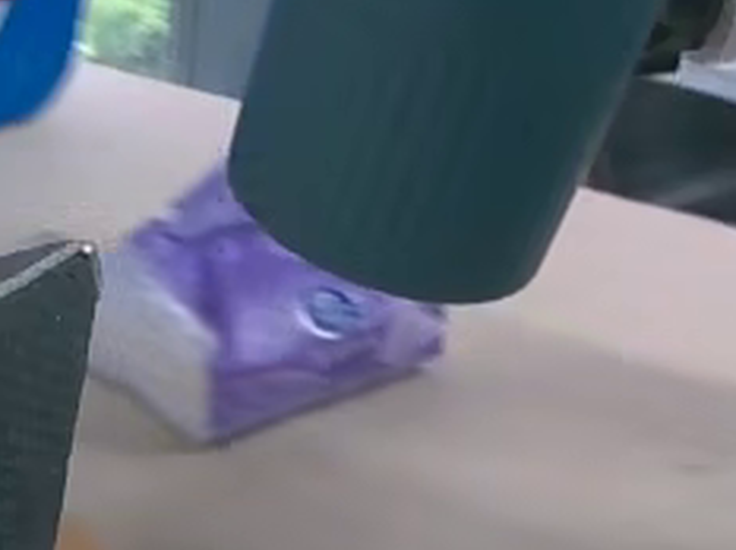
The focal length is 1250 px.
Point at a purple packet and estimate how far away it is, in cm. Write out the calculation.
Pixel: (257, 333)
Opposite edges: (117, 242), (348, 398)
Apparent size = √((348 − 117)² + (398 − 242)²) = 279 px
Physical size ≈ 9.4 cm
Distance from the camera = focal length × physical size / apparent size = 1250 × 9.4 / 279 = 42.1 cm
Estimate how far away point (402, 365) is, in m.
0.454
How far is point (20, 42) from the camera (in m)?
0.634
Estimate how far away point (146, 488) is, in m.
0.372
